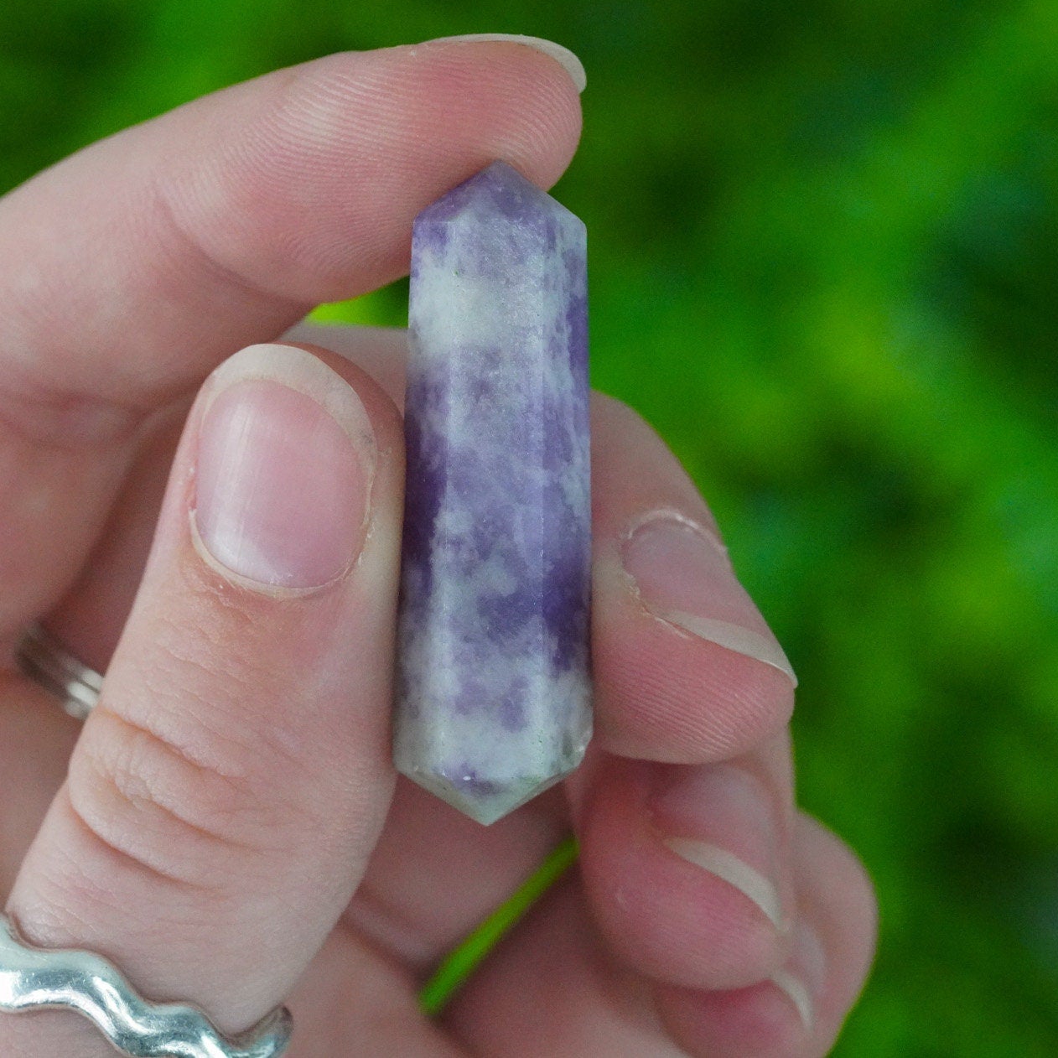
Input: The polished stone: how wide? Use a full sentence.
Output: A gripper closing on the polished stone needs an opening of about 0.4 inches.
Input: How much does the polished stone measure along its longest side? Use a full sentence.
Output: A ruler laid along the polished stone would read about 1.6 inches.
